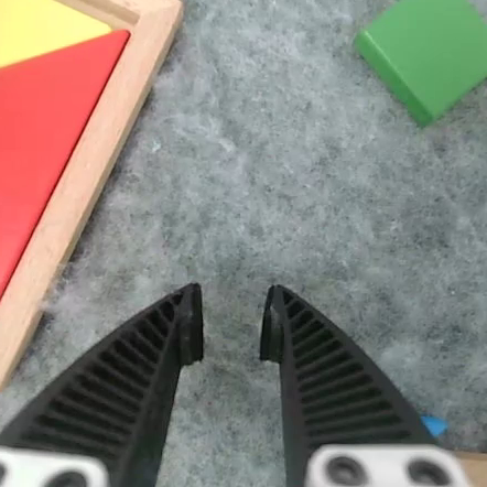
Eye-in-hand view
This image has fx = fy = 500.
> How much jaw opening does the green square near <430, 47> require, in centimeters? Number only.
3.7
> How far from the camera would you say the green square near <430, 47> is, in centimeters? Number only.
15.5
